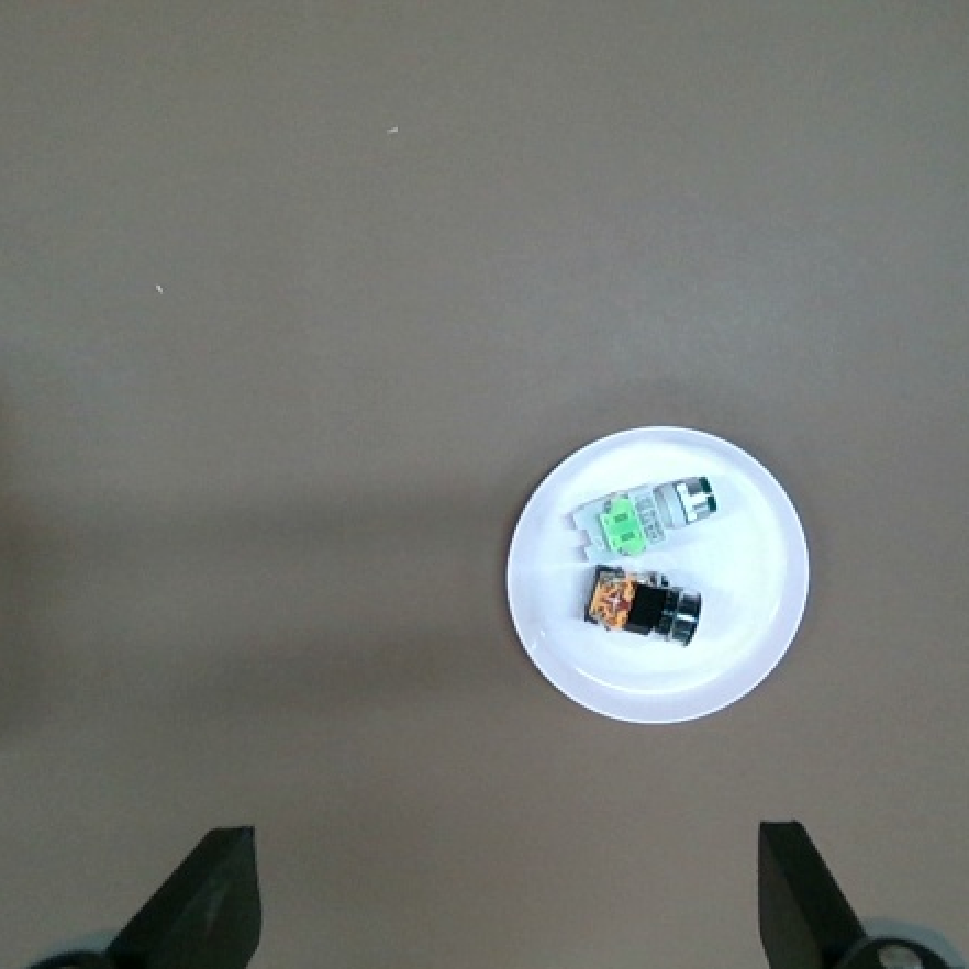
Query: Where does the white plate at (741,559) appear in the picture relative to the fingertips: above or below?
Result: Above.
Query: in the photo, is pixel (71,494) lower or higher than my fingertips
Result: Higher.
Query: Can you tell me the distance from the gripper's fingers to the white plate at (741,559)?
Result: 38.7cm.
